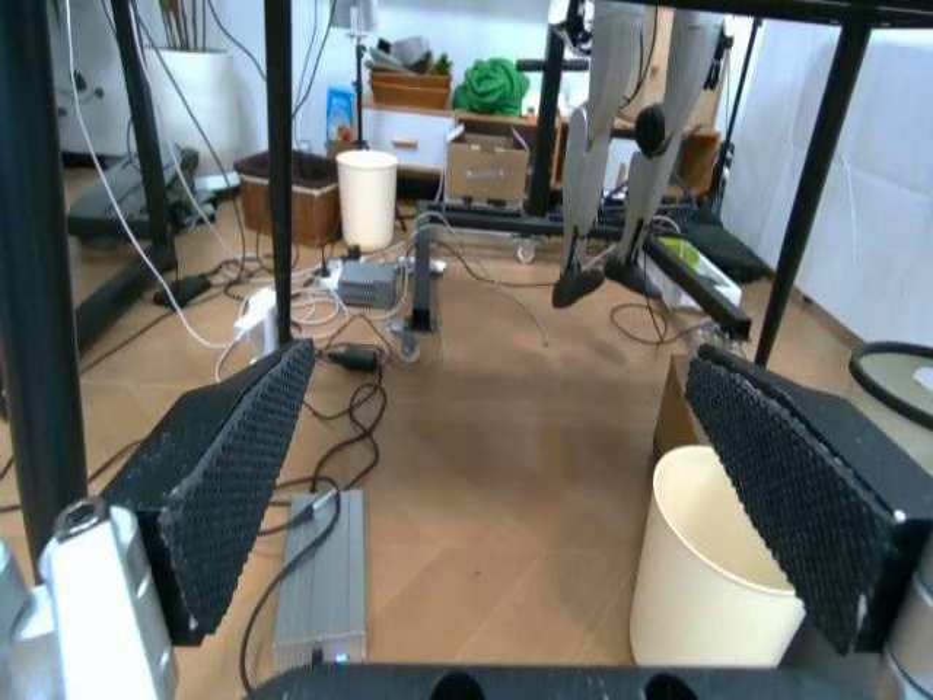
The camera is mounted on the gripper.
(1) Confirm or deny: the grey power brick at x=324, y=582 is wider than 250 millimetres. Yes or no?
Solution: No
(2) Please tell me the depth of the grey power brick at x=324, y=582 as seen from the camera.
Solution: 77.9 centimetres
